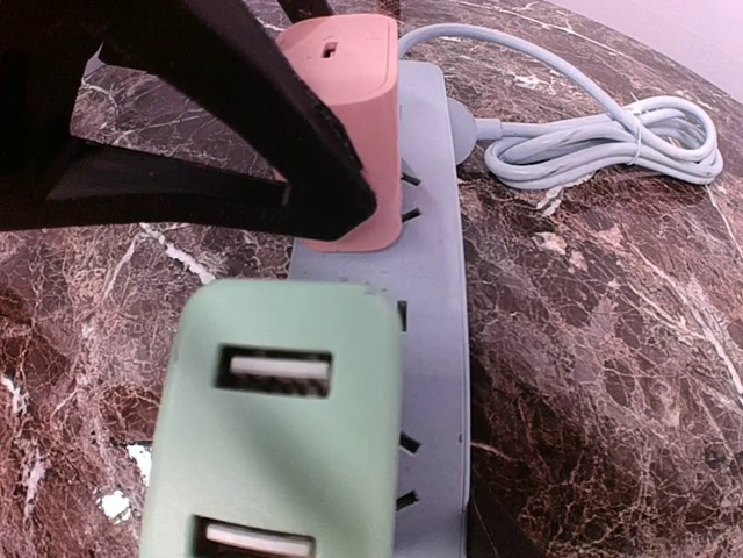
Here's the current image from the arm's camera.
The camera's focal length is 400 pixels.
From the camera's view, can you rule out the green USB plug at [280, 430] being to the left of the strip at [435, 302]?
No.
Suppose the strip at [435, 302] and the green USB plug at [280, 430] swapped spots. In the image, which side of the strip at [435, 302] would the green USB plug at [280, 430] then be on: left or right?
Right.
Reading the picture as a north-up map, is the green USB plug at [280, 430] further north than the strip at [435, 302]?
No.
